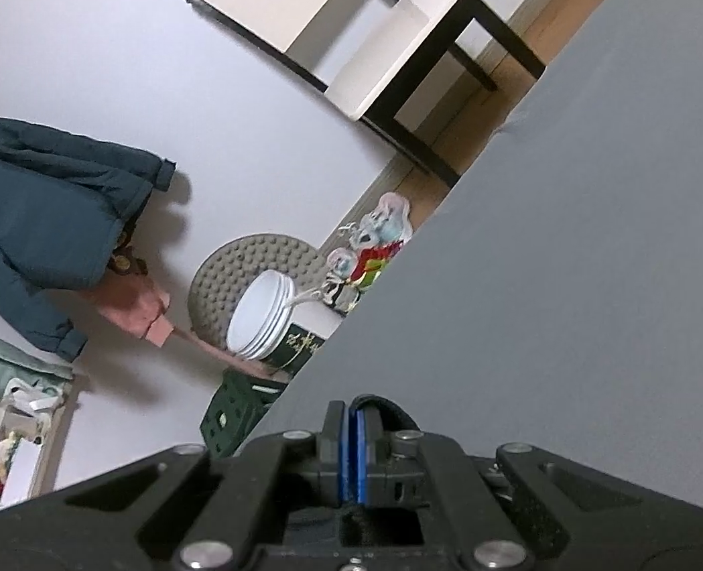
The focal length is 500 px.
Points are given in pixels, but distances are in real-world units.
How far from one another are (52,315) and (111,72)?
698 mm

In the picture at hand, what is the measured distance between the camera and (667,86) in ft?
0.859

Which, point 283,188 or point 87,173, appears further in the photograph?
point 283,188

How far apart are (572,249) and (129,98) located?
132.1 centimetres

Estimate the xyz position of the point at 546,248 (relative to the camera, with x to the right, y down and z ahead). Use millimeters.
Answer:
(119, -23, 292)

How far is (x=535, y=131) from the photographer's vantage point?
0.355 metres

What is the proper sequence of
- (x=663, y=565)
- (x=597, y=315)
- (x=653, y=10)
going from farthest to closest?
(x=653, y=10), (x=597, y=315), (x=663, y=565)

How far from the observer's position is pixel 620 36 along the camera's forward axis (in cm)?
32.0

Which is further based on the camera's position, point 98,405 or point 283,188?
point 283,188

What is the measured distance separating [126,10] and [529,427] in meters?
1.410

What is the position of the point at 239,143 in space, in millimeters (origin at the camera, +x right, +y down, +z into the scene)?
(-320, -406, 1380)

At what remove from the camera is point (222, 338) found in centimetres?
151.8

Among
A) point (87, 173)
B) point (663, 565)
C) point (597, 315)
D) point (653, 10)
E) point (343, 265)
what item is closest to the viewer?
point (663, 565)

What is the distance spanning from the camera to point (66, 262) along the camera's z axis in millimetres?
998

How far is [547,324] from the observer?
0.265 metres

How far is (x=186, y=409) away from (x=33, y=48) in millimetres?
1167

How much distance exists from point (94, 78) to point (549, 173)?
131.2 centimetres

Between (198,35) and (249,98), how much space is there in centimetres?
23.8

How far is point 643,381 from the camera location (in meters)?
0.201

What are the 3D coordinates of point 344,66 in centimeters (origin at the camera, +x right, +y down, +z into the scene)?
(-2.1, -59.3, 127.2)

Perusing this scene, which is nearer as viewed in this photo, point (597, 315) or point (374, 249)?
point (597, 315)

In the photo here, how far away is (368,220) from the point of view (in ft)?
4.591

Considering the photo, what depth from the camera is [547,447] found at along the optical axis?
0.226m
